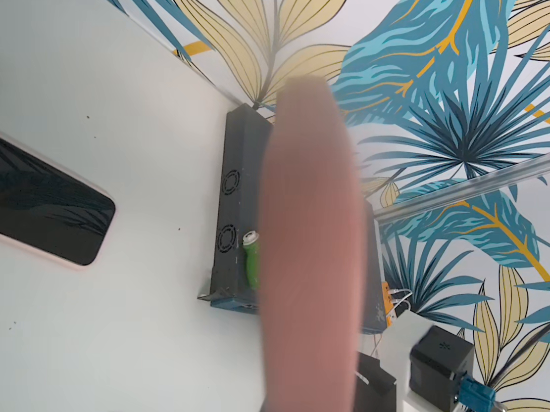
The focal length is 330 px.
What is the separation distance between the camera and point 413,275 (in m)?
0.869

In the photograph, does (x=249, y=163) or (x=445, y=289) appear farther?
(x=445, y=289)

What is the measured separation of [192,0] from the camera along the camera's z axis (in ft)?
1.482

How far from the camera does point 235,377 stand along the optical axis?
0.422 m

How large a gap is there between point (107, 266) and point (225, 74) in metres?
0.343

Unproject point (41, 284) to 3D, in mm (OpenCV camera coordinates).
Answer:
(-197, 62, 299)

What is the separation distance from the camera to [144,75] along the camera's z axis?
17.55 inches

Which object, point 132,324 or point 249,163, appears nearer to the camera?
point 132,324

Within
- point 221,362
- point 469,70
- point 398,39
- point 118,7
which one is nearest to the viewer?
point 221,362

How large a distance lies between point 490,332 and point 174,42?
2.699ft

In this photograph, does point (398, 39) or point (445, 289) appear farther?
point (445, 289)

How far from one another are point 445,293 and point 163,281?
2.292 feet

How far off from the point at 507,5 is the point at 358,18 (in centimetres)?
21.2

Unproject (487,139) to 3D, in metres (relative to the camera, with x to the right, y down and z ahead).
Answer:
(0.466, -0.137, 0.693)

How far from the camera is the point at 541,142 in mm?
695

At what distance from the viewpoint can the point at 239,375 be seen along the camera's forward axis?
42.8 centimetres

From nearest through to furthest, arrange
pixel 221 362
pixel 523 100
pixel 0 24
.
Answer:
1. pixel 0 24
2. pixel 221 362
3. pixel 523 100

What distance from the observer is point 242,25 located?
1.581ft

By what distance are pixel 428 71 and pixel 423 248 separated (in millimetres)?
481

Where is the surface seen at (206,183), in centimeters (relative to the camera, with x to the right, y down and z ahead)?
(-9.4, -2.9, 47.4)

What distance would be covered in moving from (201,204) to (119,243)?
12.3cm

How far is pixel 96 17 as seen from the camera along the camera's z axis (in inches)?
16.31

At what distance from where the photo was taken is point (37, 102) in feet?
1.109
